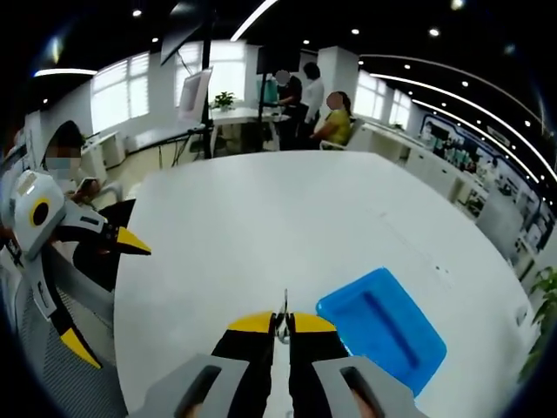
[request] Judging by depth only, is the point at 171,287 nearer to the viewer than the point at 197,202?
a) Yes
b) No
[reply] a
[request] How far away from the viewer does the point at 219,154 sit?
a) 84.6 inches
b) 657.6 inches
c) 331.9 inches
d) 167.6 inches
[reply] a
[request] distance from camera to the point at 243,184?
a) 18.8 inches
b) 30.1 inches
[reply] a
[request] how much further is the point at 167,158 than the point at 210,288 from the cam
a) 65.4 inches
b) 92.3 inches
c) 130.2 inches
d) 46.4 inches
[reply] b
[request] Could you tell me how far apart the point at 167,158 and the point at 219,154 really are?
a) 28.0 inches
b) 15.9 inches
c) 49.3 inches
d) 9.0 inches
[reply] c
[request] Checking: how far is the point at 413,171 from my camera right now?
a) 217.7 inches
b) 45.0 inches
c) 76.1 inches
d) 128.7 inches
[reply] c
